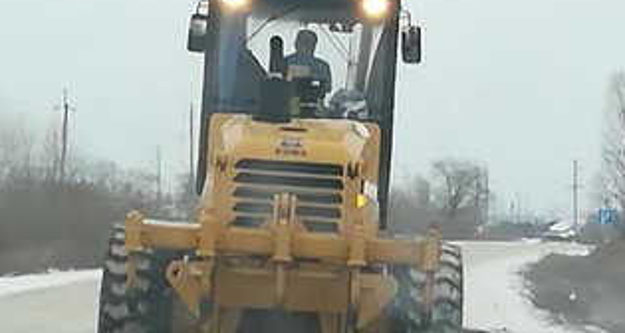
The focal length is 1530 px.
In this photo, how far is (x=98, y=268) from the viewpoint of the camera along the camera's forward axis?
59.5 meters

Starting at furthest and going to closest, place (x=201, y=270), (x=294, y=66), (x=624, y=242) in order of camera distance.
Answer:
1. (x=624, y=242)
2. (x=294, y=66)
3. (x=201, y=270)

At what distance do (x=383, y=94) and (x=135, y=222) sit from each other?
3130 mm

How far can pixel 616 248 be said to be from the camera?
52642 millimetres

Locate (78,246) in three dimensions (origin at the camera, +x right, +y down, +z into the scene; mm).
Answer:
(-9539, 3274, 62324)

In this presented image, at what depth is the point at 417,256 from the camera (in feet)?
40.5

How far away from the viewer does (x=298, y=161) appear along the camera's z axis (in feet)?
42.0

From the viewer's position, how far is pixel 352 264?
39.9 ft

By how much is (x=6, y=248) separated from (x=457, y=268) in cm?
4724

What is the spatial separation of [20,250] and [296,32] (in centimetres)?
4560

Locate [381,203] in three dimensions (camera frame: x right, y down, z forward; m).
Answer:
(0.65, 0.34, 14.36)

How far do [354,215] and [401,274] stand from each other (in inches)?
25.3

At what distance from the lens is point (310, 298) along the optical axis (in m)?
12.3

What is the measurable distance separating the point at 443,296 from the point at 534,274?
43.4 metres

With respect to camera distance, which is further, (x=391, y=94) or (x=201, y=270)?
(x=391, y=94)

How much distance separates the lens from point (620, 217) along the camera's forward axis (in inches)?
2208

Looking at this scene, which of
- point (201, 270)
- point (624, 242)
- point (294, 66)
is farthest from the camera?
point (624, 242)

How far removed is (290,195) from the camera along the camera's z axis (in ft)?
41.4

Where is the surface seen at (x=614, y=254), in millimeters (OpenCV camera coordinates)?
(10189, 2983, 51734)

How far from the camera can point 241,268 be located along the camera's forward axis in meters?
12.3

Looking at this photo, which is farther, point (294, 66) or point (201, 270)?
point (294, 66)

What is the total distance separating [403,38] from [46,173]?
5429 cm

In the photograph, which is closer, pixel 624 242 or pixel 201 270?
pixel 201 270
